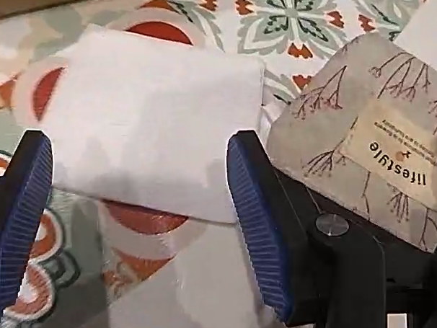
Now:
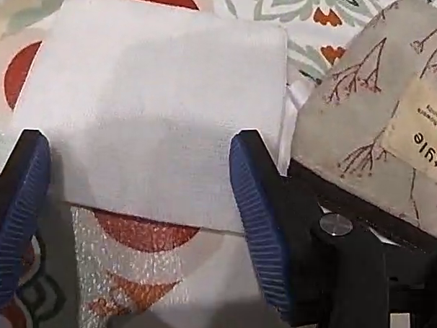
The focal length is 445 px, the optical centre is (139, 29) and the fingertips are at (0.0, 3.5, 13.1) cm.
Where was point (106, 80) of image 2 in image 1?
[116, 99]
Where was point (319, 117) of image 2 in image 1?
[288, 129]
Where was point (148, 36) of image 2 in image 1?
[150, 65]
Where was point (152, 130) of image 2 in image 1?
[153, 140]
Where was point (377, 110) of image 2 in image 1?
[338, 124]
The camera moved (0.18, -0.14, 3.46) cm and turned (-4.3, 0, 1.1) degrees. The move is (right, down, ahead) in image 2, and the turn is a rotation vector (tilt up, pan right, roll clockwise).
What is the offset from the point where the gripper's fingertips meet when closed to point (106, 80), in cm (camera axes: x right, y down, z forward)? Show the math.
Match in image 1: (116, 99)
Lens distortion: small
With the camera's turn undone = (116, 99) rotated by (4.3, 0, -1.1) degrees = (117, 66)
Disparity in y = 66 - 80 = -14 px
Pixels from centre = 66 - 29 = 37 px
Depth = (focal length * move down - pixels from centre * move ahead) / disparity = (445 * (-0.14) - 37 * 3.46) / (-14) = (-62.3 - 128.02) / (-14) = -190.32 / (-14) = 13.6 cm
Right of the camera = (x - centre x) * depth / focal length = (106 - 139) * 13.6 / 445 = -1.0 cm
Down from the camera = (y - centre y) * depth / focal length = (80 - 29) * 13.6 / 445 = 1.6 cm
From the fingertips = (right, down, depth) - fingertips = (-1.0, 1.6, 13.6) - (0.0, 3.5, 13.1) = (-1.0, -1.9, 0.5) cm
Is that point where the fingertips would close? maybe
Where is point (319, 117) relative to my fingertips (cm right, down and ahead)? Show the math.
Match in image 1: (288, 129)
Lens distortion: too large to triangulate
Depth ≈ 11.8 cm
Right of the camera ≈ 5.1 cm
Down from the camera ≈ 2.5 cm
From the fingertips = (right, down, depth) - fingertips = (5.1, 2.5, 11.8) - (0.0, 3.5, 13.1) = (5.1, -1.0, -1.3) cm
Is that point where the fingertips would close? no
